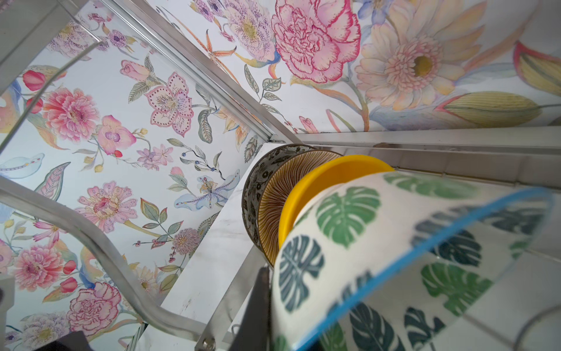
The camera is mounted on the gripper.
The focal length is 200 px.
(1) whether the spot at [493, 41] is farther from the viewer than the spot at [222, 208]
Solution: No
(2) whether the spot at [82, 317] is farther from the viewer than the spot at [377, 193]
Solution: Yes
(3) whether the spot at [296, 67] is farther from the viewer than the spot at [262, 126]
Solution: No
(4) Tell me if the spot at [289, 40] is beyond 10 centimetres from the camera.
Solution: Yes
